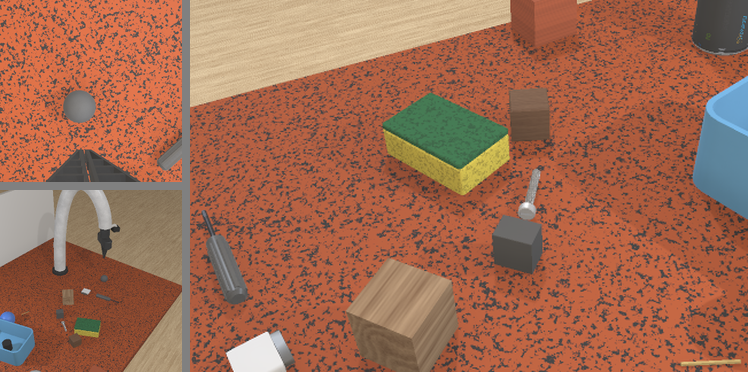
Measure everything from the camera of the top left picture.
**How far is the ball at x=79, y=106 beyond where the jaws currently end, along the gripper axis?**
Around 4.3 in.

